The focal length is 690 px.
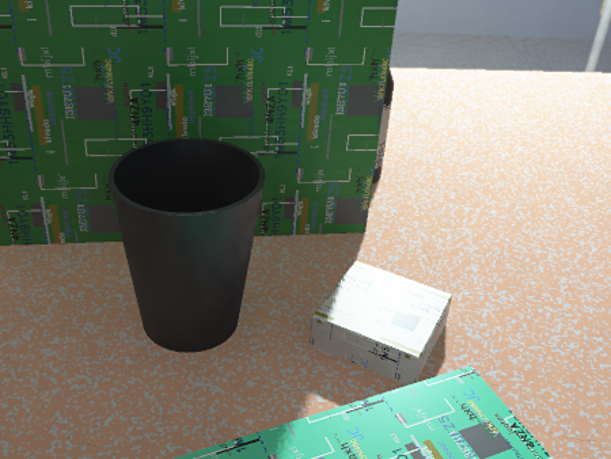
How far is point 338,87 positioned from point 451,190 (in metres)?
0.18

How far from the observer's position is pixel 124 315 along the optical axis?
1.446 feet

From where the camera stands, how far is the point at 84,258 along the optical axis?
0.49 meters

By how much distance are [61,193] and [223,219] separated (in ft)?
0.57

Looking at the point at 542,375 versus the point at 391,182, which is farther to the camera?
the point at 391,182

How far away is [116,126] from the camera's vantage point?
453 millimetres

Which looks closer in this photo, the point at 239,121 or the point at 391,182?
the point at 239,121

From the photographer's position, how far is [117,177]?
15.12 inches

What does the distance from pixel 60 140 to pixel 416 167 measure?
1.043 feet

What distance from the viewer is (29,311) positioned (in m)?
0.44

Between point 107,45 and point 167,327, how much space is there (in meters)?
0.18

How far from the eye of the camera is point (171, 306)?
1.286 feet

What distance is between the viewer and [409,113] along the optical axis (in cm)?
72.8

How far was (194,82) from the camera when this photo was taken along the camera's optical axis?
17.50 inches

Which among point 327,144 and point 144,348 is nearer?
point 144,348

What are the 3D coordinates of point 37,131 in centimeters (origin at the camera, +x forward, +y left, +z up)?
(44.5, 17.6, 6.5)

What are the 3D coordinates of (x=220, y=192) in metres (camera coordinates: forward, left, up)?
(0.428, 0.053, 0.023)
